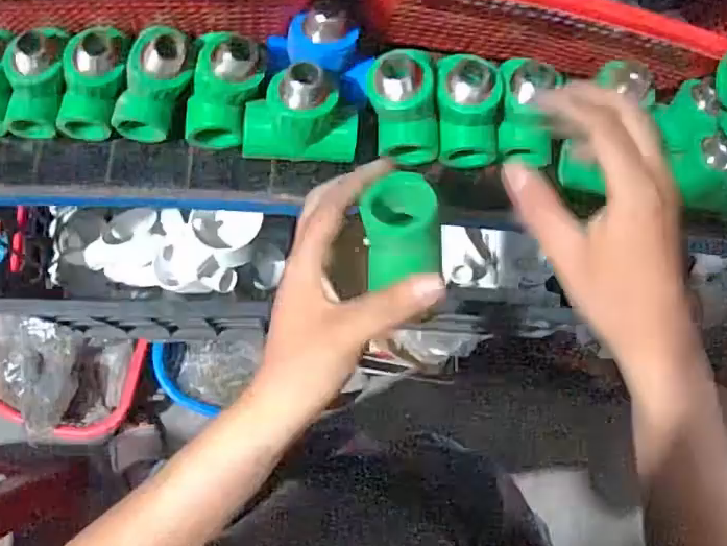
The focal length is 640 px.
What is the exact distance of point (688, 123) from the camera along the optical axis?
37.9cm

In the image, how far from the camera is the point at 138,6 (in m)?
0.33

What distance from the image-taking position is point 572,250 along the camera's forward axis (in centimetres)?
26.5

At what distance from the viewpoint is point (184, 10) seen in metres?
0.34

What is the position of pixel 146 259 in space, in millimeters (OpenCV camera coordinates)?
(-212, -15, 604)

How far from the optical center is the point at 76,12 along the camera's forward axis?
32.7 centimetres

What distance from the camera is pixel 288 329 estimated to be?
0.30m

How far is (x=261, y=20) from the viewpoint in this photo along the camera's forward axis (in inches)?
13.77

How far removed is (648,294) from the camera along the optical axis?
26.2 centimetres

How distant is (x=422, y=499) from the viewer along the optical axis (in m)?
0.36
